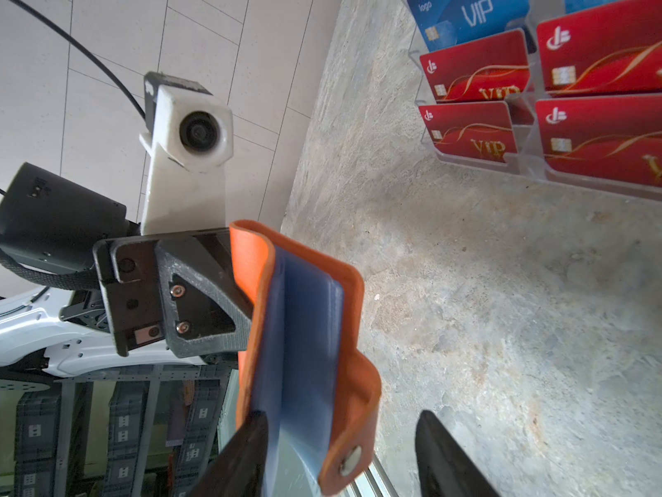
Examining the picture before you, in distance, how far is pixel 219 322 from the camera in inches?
6.75

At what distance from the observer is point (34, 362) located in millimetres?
342

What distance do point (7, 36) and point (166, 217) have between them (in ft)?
2.058

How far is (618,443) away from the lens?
0.438ft

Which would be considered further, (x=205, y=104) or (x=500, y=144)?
(x=500, y=144)

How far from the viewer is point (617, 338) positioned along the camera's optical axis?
14.3cm

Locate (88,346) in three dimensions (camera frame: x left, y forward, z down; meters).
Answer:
(0.316, 0.362, 0.119)

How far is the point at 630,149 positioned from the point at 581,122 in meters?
0.025

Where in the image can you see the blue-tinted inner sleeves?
(301,344)

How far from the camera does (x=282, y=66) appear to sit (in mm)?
659

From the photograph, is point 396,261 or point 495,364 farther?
point 396,261

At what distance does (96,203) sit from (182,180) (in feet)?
0.271

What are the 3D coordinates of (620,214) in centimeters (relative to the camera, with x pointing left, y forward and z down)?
(-16.3, 15.4, -1.8)

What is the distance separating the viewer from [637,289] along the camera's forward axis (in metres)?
0.142

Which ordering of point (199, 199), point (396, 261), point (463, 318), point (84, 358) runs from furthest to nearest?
point (84, 358), point (396, 261), point (463, 318), point (199, 199)

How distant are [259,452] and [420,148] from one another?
30.1cm

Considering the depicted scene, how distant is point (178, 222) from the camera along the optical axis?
182 mm

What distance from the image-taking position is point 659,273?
5.36 inches
